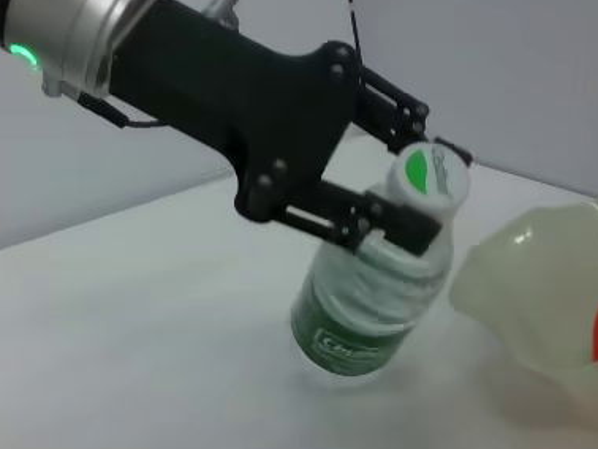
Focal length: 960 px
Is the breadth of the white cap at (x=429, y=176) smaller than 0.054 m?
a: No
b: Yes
b
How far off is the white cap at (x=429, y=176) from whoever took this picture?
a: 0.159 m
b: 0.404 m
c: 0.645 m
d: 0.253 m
b
